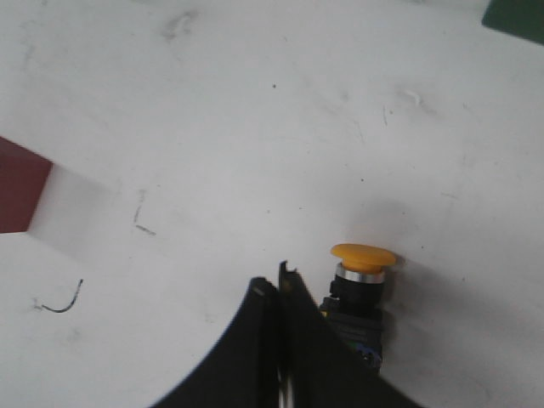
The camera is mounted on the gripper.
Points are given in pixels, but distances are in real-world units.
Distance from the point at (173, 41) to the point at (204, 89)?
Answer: Roughly 43 mm.
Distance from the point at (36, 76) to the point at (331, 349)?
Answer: Roughly 339 mm.
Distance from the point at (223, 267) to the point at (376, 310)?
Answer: Roughly 105 mm.
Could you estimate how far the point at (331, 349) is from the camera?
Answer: 77 mm or so.
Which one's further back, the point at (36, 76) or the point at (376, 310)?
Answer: the point at (36, 76)
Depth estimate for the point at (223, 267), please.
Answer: The camera is 289 mm from the point at (223, 267).
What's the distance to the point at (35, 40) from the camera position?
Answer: Estimated at 330 mm.
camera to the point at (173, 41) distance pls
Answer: 304 mm or so.
